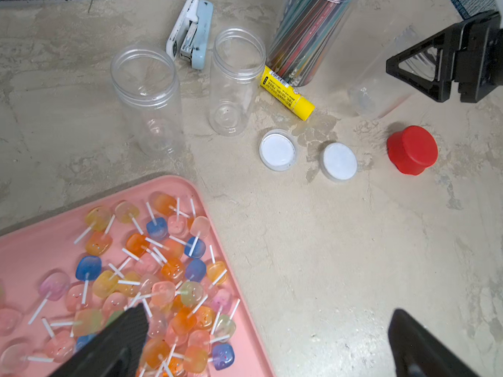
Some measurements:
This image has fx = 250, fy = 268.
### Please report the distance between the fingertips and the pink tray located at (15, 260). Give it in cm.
27.5

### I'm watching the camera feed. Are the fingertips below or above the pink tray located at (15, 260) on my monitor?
below

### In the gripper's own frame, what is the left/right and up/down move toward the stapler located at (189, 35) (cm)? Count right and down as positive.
[-10.5, -9.8]

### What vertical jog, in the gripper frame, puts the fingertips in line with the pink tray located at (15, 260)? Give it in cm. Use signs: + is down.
8.1

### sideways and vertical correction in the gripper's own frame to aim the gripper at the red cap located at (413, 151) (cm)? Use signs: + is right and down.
[21.7, 4.6]

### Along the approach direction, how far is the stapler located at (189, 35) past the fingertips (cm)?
31.9

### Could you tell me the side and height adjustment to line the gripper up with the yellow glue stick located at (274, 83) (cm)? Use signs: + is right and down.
[0.8, -4.2]

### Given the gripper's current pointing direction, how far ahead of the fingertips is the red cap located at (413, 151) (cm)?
29.0

